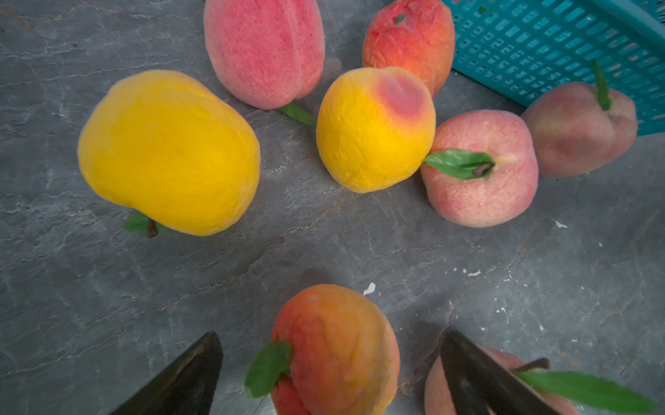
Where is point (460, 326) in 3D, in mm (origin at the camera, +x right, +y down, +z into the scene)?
(106, 89, 188)

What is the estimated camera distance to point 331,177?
18.7cm

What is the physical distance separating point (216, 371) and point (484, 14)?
0.910ft

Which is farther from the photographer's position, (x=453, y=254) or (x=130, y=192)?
(x=453, y=254)

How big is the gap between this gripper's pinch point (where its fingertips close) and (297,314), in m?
0.025

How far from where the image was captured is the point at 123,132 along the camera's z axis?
93 millimetres

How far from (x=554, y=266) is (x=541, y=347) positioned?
7.4cm

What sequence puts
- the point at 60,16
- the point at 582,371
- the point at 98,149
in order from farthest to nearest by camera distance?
1. the point at 582,371
2. the point at 60,16
3. the point at 98,149

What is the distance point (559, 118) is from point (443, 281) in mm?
157

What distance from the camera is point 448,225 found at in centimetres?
20.5

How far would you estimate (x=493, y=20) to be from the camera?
0.184 m

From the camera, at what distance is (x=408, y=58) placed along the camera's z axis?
15.8 cm

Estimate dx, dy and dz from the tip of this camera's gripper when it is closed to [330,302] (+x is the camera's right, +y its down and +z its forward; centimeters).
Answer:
(0.0, -0.8, 2.0)

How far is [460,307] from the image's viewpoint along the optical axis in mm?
192

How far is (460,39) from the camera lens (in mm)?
208

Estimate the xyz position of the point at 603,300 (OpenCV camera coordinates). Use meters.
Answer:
(0.275, 0.085, 0.233)

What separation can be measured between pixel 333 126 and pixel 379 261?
0.334ft

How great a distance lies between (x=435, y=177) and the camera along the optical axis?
16.6 cm

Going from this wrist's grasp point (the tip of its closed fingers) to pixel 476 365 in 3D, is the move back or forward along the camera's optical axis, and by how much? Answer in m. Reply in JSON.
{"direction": "back", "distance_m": 0.022}

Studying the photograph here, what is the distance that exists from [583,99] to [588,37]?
4.1 centimetres

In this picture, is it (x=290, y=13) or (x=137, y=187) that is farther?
(x=290, y=13)

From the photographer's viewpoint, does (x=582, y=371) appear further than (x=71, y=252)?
Yes

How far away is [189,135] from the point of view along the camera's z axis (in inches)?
3.92

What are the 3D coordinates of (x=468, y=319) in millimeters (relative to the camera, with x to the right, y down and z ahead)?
(113, 85, 191)

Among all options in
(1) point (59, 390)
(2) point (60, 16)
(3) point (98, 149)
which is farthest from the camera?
(2) point (60, 16)

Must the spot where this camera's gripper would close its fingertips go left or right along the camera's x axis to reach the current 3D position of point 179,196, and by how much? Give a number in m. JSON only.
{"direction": "left", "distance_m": 0.066}

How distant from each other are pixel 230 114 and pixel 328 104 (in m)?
0.058
